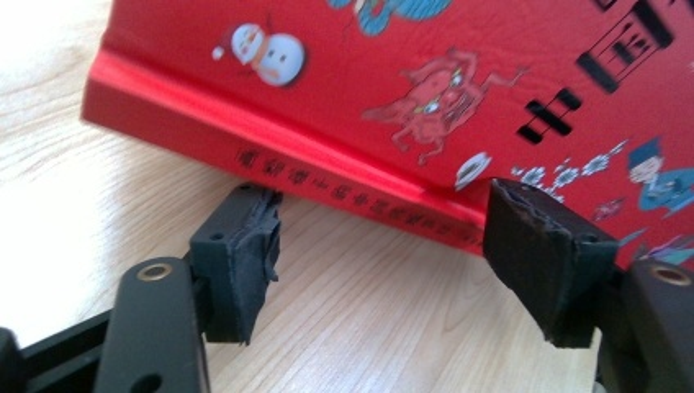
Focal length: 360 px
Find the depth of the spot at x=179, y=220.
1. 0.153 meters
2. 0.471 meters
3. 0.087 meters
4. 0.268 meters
1
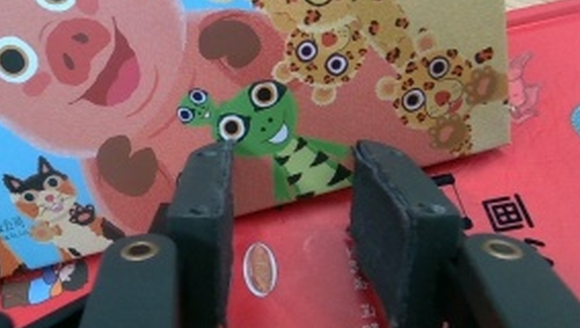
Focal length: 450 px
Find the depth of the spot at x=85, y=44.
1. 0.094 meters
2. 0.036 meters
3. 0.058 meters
1
